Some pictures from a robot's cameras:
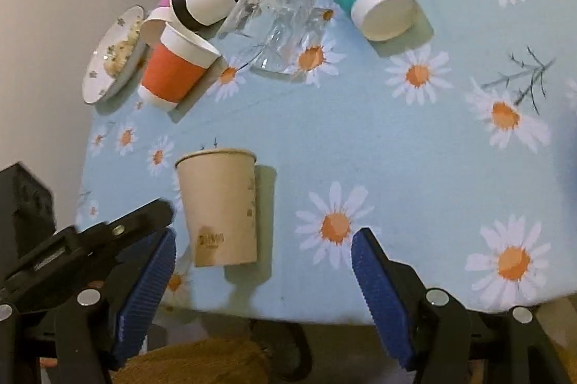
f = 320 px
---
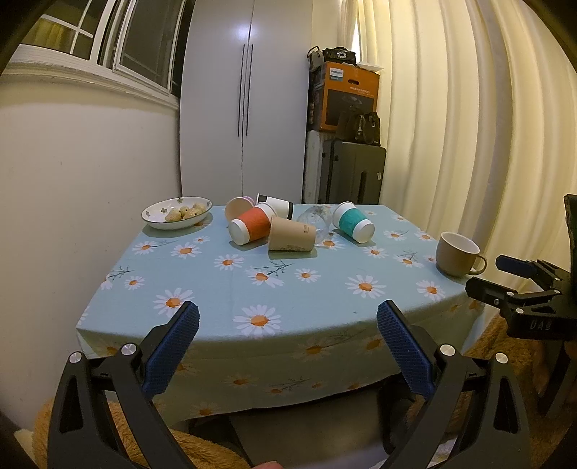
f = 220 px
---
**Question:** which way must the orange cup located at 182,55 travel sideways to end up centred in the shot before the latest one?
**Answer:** right

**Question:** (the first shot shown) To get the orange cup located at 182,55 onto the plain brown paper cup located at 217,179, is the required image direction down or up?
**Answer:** down

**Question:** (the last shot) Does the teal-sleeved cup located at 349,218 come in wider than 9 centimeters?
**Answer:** no

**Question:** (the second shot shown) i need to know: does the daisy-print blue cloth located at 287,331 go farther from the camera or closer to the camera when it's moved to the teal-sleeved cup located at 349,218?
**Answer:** farther

